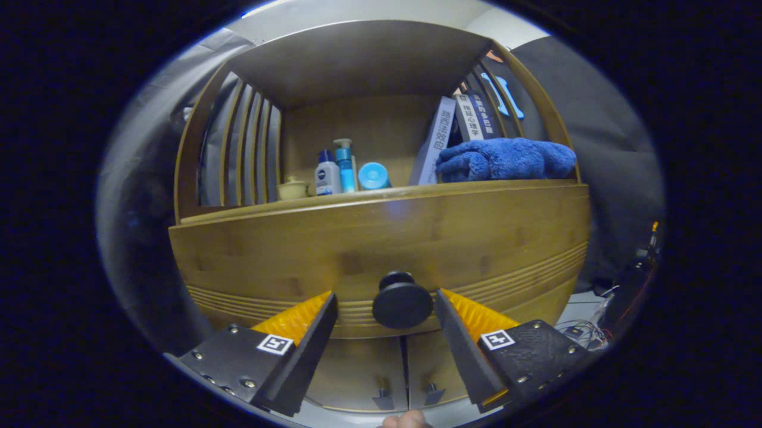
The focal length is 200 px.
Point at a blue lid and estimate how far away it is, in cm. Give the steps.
Location: (374, 176)
Edges: (358, 178), (387, 173)
Apparent size = sqrt((387 - 358)**2 + (178 - 173)**2) = 29 px
Actual size ~ 3.0 cm
Distance from the camera = focal length * actual size / apparent size = 200 * 3.0 / 29 = 20.7 cm
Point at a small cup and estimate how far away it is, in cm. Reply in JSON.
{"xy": [293, 189], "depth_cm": 39.4}
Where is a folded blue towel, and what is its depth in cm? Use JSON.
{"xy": [505, 158], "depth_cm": 15.9}
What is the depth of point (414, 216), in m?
0.135
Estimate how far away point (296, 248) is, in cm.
13.3
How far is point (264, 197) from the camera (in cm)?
38.6
